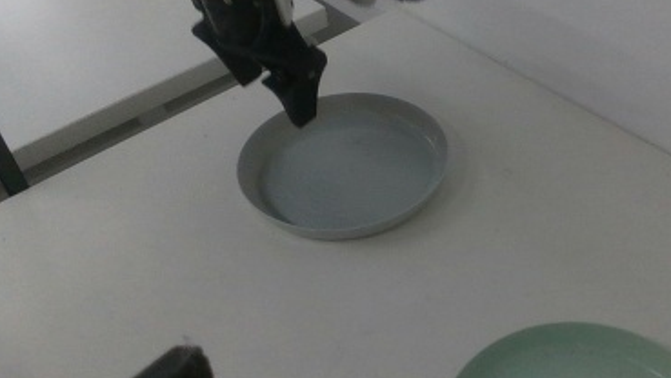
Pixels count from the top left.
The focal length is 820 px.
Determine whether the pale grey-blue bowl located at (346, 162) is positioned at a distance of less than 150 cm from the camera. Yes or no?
yes
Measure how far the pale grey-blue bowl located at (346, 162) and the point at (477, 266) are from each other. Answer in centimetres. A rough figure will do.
16
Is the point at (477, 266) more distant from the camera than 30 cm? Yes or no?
yes
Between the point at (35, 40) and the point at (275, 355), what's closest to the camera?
point at (275, 355)
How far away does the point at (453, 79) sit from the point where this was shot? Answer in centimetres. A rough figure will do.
79
